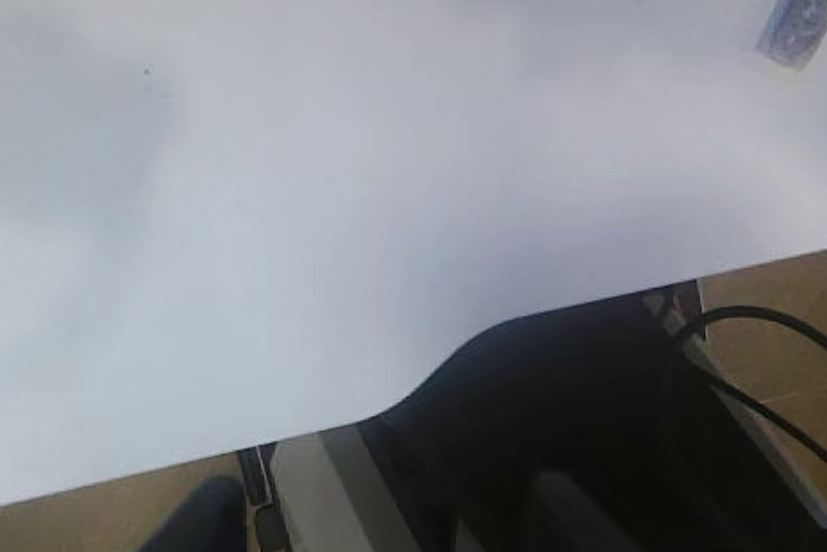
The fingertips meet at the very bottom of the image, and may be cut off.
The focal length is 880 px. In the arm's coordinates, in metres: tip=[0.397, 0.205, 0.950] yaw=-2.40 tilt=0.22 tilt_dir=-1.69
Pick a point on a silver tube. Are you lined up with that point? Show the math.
Silver tube: pixel (815, 15)
Going straight down, the gripper lands at: (287, 278)
Offset right in the image ≈ 0.179 m
Offset up in the image ≈ 0.087 m
Image right, in the arm's axes = (cos(yaw), sin(yaw)) = (cos(-2.40), sin(-2.40)) = (-0.737, -0.675)
Image up, in the arm's axes = (-sin(yaw), cos(yaw)) = (0.675, -0.737)
Move = offset right × image right + offset up × image up = 0.179 × (-0.737, -0.675) + 0.087 × (0.675, -0.737) = (-0.073, -0.185) m
Goal = tip + move = (0.397, 0.205) + (-0.073, -0.185) = (0.324, 0.020) m
Distance to move = √((-0.073)² + (-0.185)²) = 0.199 m
Lined up (within 0.02 m)? 0.199 ≥ 0.02, so no
